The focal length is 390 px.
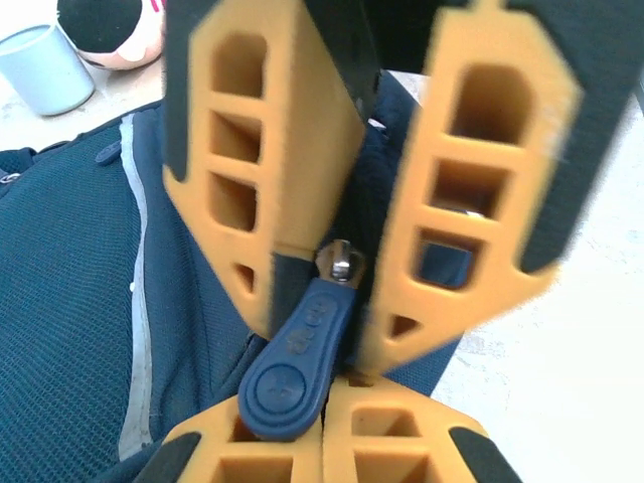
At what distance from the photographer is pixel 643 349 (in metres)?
0.17

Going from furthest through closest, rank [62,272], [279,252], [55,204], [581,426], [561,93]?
[55,204], [62,272], [581,426], [279,252], [561,93]

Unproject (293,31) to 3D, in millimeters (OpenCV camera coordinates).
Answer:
(-4, -33, 62)

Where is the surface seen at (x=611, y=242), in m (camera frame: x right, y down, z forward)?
(0.160, 0.002, 0.211)

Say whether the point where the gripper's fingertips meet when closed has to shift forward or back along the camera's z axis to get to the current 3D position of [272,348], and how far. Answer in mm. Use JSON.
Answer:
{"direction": "back", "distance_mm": 24}

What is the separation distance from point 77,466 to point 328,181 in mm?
136

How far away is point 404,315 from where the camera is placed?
6.9 cm

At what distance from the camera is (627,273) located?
19.8 cm

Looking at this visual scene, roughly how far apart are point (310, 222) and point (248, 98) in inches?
1.10

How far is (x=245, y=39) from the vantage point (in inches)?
2.61

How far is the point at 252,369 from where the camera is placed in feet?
0.22

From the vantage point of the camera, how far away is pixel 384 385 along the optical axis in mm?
78

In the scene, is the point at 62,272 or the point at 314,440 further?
the point at 62,272

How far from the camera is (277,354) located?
0.224 feet

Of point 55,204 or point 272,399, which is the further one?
point 55,204

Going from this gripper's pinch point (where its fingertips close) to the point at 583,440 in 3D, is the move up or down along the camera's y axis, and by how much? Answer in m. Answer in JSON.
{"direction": "down", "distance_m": 0.047}

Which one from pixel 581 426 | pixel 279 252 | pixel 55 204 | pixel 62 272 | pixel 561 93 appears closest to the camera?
pixel 561 93

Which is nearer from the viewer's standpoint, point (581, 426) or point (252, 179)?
point (252, 179)

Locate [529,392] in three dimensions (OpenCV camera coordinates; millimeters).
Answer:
(94, 68, 172)

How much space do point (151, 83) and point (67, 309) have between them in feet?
1.13

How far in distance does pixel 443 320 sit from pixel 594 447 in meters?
0.14

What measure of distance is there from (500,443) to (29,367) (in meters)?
0.20

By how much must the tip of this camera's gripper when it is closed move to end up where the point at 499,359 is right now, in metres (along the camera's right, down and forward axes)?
(0.085, 0.023, 0.090)

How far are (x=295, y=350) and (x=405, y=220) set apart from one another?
0.03 metres

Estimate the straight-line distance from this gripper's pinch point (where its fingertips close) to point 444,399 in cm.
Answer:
10.8

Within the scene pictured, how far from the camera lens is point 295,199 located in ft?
0.25

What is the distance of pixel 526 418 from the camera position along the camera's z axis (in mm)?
166
